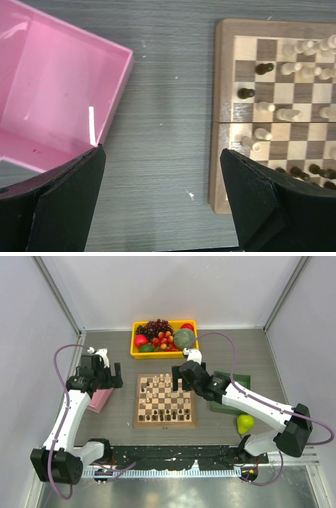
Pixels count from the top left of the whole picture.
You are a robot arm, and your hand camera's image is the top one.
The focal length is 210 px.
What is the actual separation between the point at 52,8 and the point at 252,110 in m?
0.312

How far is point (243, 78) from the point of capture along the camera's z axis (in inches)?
11.41

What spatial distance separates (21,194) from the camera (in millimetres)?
64

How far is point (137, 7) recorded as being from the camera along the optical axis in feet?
0.941

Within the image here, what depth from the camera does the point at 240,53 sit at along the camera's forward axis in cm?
28.5

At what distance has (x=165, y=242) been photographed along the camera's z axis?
1.125ft

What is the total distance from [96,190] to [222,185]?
0.749 ft

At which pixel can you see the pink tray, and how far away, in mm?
(53,105), 290 mm

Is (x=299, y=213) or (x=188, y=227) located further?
(x=188, y=227)

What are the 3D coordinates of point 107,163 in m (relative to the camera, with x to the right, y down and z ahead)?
(-0.092, 0.055, 0.314)

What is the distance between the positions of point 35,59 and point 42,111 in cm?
7.1

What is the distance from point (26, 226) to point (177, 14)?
306 millimetres

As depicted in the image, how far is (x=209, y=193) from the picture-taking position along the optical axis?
0.332 meters

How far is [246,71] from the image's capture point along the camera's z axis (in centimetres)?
28.9

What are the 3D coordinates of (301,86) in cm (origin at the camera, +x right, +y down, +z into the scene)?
(19.5, -5.9, 30.0)

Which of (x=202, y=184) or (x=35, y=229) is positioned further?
(x=202, y=184)

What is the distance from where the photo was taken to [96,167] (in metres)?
0.129
